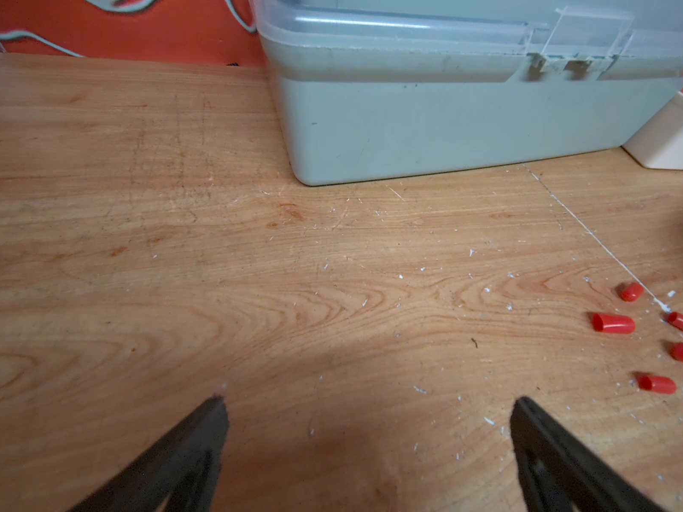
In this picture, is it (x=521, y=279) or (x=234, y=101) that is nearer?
(x=521, y=279)

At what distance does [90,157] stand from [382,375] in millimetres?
277

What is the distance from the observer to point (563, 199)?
10.47 inches

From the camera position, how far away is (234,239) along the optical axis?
21.1 cm

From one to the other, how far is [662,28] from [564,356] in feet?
0.81

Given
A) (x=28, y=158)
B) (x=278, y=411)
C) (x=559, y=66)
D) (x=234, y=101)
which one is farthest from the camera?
(x=234, y=101)

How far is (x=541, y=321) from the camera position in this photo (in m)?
0.19

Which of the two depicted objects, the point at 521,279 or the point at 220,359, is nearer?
the point at 220,359

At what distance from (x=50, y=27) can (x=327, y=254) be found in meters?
0.42

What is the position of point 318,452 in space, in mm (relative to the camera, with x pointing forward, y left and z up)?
(142, 10, -88)

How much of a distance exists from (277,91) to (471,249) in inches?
6.93

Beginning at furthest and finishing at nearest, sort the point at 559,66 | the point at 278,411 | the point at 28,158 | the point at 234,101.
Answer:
the point at 234,101, the point at 28,158, the point at 559,66, the point at 278,411

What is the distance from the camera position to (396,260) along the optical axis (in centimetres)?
21.0

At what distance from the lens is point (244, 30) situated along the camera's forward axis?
14.24 inches

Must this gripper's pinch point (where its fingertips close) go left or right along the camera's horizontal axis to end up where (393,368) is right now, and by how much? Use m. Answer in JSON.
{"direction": "right", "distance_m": 0.023}

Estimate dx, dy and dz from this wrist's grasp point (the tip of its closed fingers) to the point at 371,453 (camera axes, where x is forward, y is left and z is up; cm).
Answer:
(4.6, -0.7, -4.3)

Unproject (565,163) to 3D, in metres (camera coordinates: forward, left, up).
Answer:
(0.302, -0.254, 0.099)

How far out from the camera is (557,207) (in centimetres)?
25.9

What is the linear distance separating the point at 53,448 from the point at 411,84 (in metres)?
0.25

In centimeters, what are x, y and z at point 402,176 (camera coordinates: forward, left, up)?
(25.9, -5.7, 6.9)

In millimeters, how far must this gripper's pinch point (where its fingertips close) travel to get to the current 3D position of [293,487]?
69

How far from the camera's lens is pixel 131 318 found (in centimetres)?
17.4

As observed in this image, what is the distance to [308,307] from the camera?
7.26 inches

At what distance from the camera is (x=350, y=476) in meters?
0.14

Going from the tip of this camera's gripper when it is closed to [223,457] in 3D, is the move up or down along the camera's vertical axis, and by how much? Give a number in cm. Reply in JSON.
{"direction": "down", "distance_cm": 3.9}

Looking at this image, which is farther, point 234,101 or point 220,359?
point 234,101

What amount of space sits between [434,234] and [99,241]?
23.5cm
